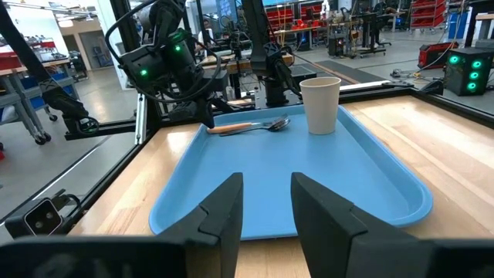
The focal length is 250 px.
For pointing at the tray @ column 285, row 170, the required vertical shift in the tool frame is down.
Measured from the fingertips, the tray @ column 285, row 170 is 316 mm away.
